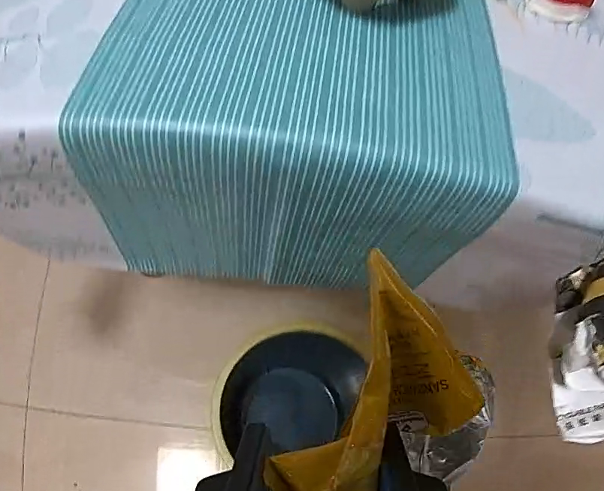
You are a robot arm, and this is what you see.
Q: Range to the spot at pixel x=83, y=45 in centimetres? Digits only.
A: 22.4
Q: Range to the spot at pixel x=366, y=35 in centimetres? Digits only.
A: 24.6
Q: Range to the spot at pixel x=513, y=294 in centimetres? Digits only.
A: 33.7
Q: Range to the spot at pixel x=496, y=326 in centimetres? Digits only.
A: 89.7
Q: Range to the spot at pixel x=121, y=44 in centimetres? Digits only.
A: 22.6
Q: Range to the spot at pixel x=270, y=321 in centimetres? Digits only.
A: 84.6
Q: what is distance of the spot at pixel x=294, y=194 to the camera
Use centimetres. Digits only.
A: 23.9
